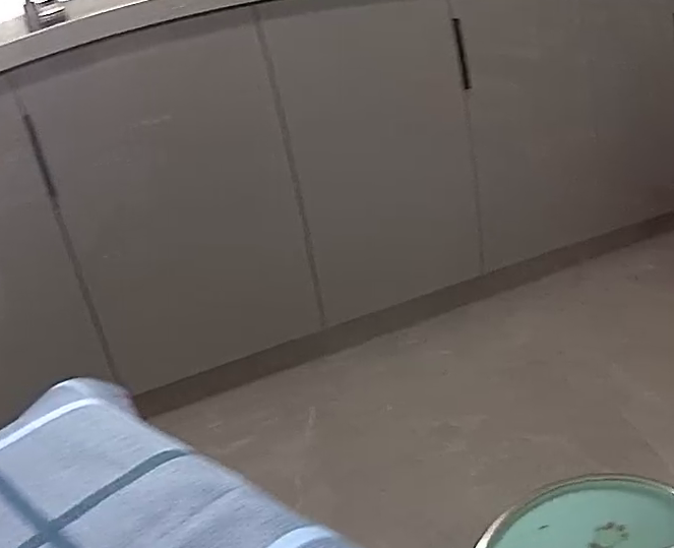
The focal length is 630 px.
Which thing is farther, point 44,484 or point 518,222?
point 518,222

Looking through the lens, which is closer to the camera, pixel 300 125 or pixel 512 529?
pixel 512 529

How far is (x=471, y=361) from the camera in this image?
1259mm

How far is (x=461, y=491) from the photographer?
3.074 ft

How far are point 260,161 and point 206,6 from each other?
0.967 ft

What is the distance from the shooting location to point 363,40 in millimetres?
1126

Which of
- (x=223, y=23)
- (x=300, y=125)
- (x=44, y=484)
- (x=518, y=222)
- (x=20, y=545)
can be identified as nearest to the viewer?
(x=20, y=545)

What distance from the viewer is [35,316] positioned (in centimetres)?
101.6

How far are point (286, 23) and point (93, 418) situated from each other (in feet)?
2.853

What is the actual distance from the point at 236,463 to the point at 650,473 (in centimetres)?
72.3

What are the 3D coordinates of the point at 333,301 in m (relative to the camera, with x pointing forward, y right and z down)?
(1.280, -0.006, 0.055)

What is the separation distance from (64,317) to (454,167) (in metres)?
0.831

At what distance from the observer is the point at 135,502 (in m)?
0.298

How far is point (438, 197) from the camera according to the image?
130.7 centimetres

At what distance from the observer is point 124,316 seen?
3.583ft

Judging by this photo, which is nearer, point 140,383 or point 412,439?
point 412,439

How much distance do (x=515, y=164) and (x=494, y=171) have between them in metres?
0.064

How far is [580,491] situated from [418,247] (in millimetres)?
947

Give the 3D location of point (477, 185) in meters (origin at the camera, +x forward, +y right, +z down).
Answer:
(1.342, 0.308, -0.197)

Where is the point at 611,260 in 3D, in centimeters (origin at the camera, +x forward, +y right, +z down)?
(159.1, 74.5, -6.5)

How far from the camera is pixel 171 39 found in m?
0.978

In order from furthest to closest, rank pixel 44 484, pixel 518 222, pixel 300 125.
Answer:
1. pixel 518 222
2. pixel 300 125
3. pixel 44 484

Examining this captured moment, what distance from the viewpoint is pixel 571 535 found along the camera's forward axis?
16.37 inches
